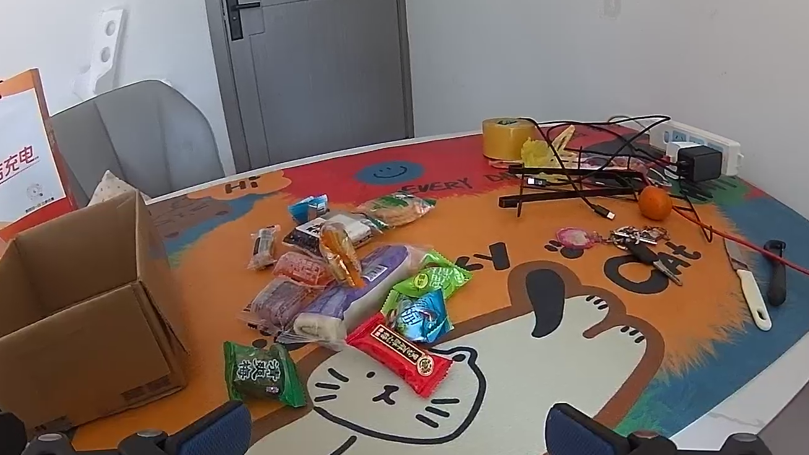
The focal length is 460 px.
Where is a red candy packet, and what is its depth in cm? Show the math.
Location: (405, 359)
Edges: (362, 324), (441, 381)
Span in the image = sqrt((441 - 362)^2 + (381 - 324)^2) = 97 px
True span: about 6.9 cm
Depth = focal length * true span / span in the image = 460 * 6.9 / 97 = 32.7 cm
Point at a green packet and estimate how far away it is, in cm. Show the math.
Location: (253, 372)
Edges: (263, 398), (266, 347)
Span in the image = sqrt((266 - 263)^2 + (398 - 347)^2) = 51 px
True span: about 3.4 cm
Depth = focal length * true span / span in the image = 460 * 3.4 / 51 = 30.7 cm
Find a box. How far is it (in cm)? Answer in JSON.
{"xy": [78, 333], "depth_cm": 24.8}
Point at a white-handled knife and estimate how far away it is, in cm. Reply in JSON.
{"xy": [752, 291], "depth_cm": 35.2}
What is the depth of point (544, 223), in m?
0.484
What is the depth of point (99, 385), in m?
0.273
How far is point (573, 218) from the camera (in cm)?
48.9
